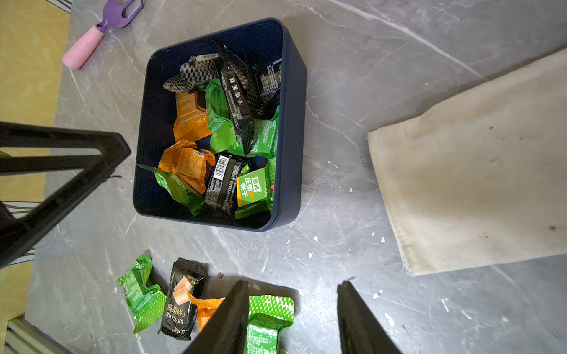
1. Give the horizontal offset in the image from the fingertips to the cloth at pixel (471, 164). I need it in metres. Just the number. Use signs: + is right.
0.149
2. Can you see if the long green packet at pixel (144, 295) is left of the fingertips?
yes
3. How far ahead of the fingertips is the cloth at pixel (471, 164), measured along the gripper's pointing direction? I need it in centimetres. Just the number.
9.1
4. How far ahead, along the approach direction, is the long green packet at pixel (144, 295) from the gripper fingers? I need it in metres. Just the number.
0.110
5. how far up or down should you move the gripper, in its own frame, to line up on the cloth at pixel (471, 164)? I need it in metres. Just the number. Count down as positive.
-0.024
